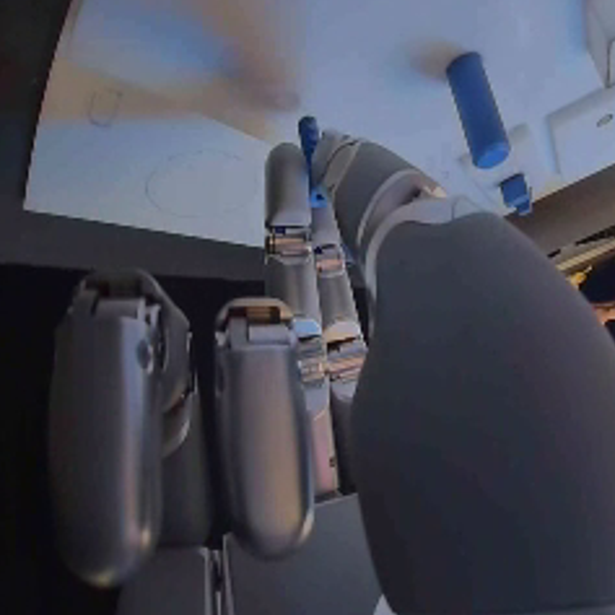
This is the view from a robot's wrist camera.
Can you tell how far the point at <611, 16> is from the camera? Use inches.
3.4
For this image, determine the depth of the point at <118, 131>. Use inches.
5.5
Find the depth of the point at <520, 118>. Use inches.
6.8
What depth does the camera see the point at <242, 206> at? Use inches.
8.9
Give me the depth of the point at <107, 97>. Use inches.
4.9
